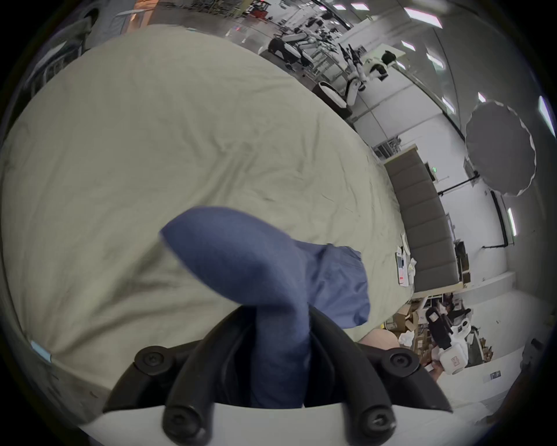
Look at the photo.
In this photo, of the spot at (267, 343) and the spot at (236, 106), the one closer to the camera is the spot at (267, 343).
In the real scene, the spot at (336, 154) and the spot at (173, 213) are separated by 58 centimetres, point to point.
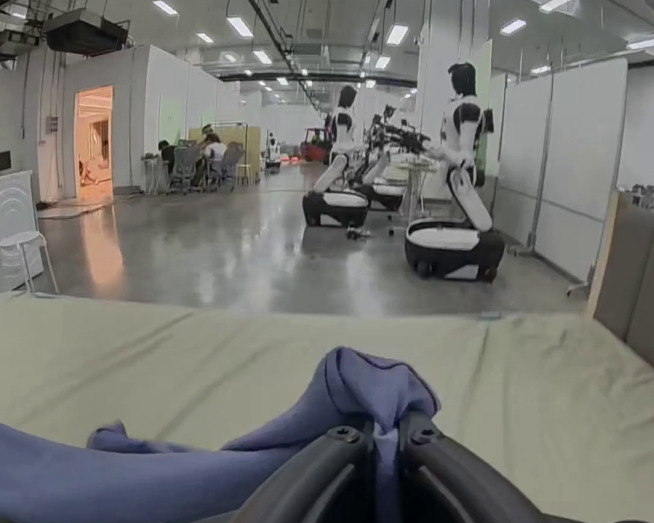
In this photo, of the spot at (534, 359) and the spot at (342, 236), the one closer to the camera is the spot at (534, 359).
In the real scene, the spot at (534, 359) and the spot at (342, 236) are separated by 299 centimetres, point to point.
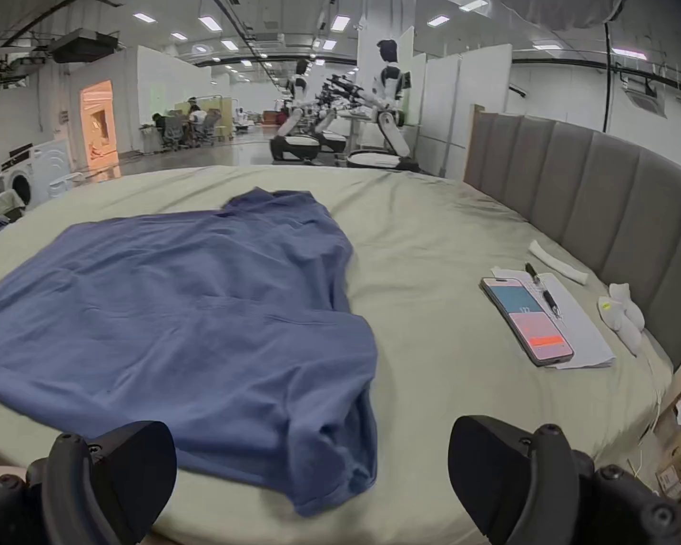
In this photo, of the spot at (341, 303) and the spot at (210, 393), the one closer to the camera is the spot at (210, 393).
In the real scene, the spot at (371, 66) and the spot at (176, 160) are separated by 458 centimetres, point to point.
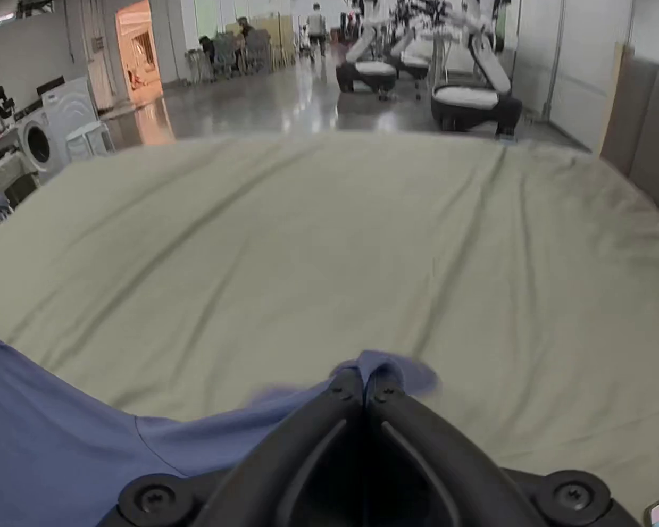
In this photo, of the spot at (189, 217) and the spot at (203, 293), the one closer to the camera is the spot at (203, 293).
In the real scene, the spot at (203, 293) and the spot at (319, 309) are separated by 15 centimetres, point to point.
